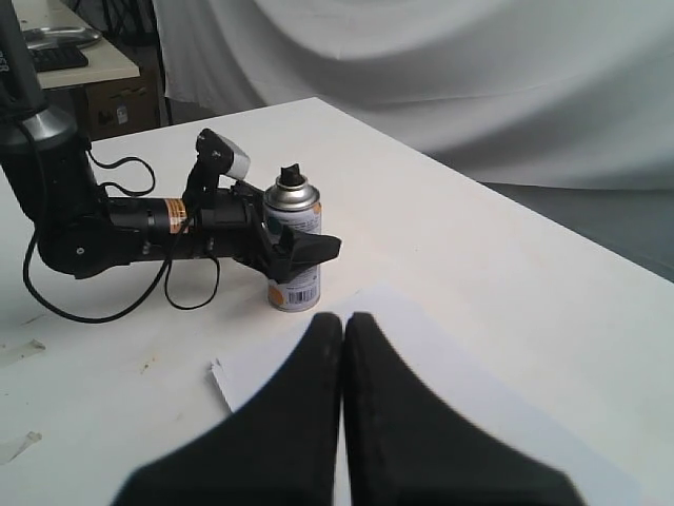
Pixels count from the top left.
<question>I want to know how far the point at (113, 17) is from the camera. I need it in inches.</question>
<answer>176.7</answer>
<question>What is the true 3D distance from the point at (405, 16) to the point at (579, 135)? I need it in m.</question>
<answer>0.433</answer>
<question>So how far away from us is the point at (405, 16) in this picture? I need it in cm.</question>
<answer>108.0</answer>
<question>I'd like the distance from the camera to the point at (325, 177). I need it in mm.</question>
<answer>824</answer>
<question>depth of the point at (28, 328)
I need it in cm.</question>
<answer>52.6</answer>
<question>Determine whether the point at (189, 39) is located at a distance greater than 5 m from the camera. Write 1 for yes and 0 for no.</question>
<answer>0</answer>
